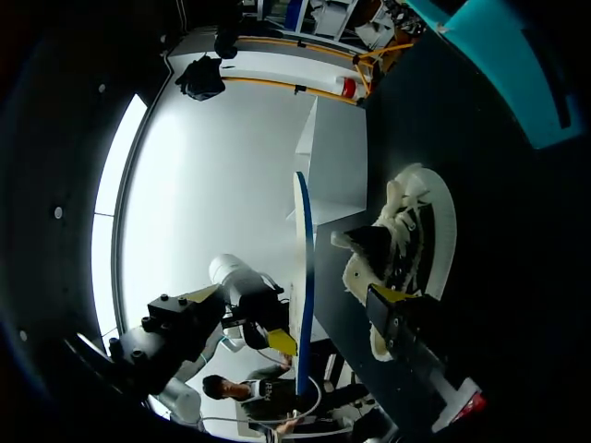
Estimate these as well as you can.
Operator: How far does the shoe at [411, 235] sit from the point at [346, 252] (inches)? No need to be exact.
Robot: 12
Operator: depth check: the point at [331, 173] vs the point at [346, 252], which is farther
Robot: point at [346, 252]
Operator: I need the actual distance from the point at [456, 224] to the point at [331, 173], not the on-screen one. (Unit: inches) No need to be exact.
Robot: 11
